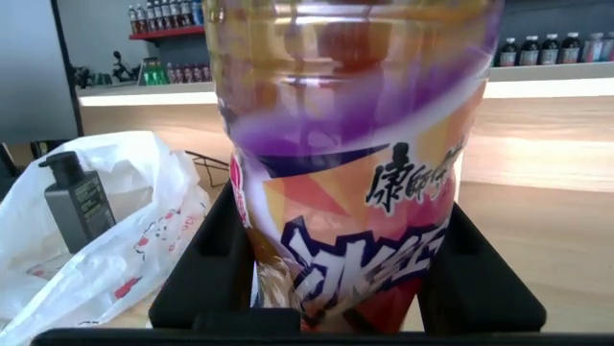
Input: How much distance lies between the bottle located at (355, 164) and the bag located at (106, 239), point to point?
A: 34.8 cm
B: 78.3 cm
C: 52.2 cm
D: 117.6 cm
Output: A
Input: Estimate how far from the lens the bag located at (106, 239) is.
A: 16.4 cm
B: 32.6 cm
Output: B
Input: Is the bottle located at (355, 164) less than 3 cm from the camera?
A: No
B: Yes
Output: A
